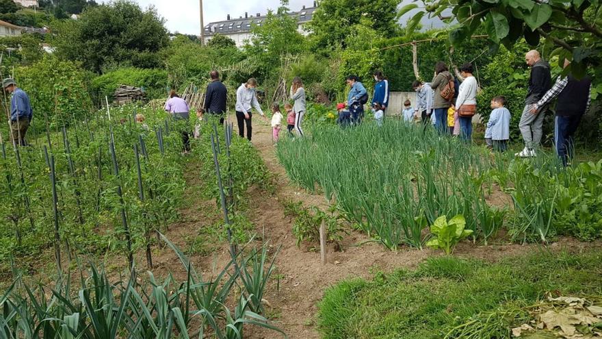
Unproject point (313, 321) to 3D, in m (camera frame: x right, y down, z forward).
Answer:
(0.07, 0.87, 2.71)

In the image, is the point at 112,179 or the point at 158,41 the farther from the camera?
the point at 158,41

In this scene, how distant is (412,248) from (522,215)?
2.56ft

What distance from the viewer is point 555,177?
3.67 metres

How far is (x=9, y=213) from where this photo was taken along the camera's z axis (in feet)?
13.0

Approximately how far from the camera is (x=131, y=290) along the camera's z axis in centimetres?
219

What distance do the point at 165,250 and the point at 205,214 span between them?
82 centimetres

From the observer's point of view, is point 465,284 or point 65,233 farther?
point 65,233

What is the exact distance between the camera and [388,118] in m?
6.78

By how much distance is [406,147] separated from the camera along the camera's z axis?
519 cm

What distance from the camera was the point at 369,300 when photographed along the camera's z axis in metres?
2.73

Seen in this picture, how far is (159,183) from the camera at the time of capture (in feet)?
12.6

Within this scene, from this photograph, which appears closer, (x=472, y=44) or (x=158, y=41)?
(x=472, y=44)

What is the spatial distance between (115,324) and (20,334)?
95 centimetres

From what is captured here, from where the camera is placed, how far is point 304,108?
8.53 m

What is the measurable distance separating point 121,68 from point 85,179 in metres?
19.2

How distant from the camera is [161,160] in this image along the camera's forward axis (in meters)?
4.05

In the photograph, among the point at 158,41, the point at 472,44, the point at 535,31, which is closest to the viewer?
the point at 535,31

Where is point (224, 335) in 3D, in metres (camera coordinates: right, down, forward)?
(-0.41, 0.88, 2.51)

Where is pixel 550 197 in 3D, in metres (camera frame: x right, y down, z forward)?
(1.74, 0.20, 3.30)

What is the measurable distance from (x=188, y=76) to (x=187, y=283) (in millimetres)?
18650

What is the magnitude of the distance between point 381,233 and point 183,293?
4.71 ft

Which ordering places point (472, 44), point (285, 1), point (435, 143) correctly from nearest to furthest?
point (435, 143), point (472, 44), point (285, 1)
